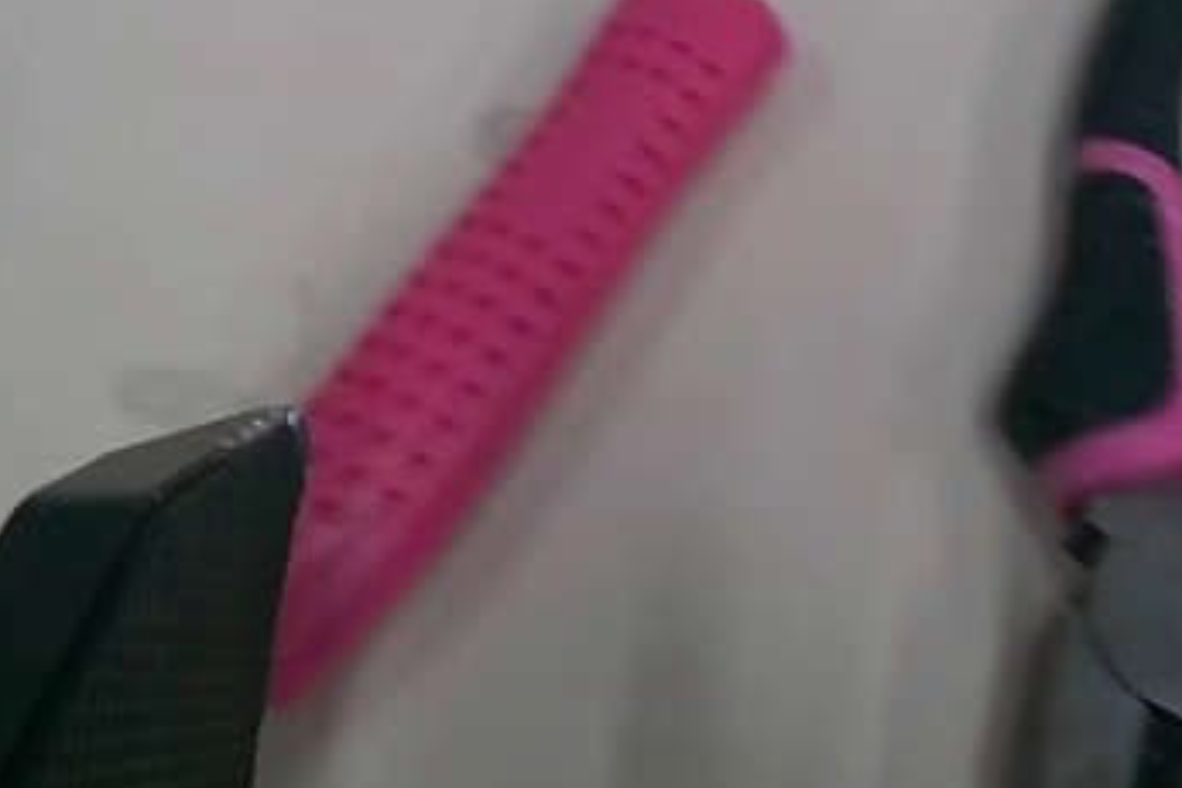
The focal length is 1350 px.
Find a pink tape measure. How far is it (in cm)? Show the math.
Pixel: (436, 385)
Edge pixels: (409, 275), (552, 375)
Span in the image = sqrt((552 - 409)**2 + (375 - 275)**2) = 174 px
Physical span ~ 2.0 cm
Distance = focal length * physical span / span in the image = 1350 * 2.0 / 174 = 15.5 cm
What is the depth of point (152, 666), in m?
0.071
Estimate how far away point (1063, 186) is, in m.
0.174
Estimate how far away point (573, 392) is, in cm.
16.1
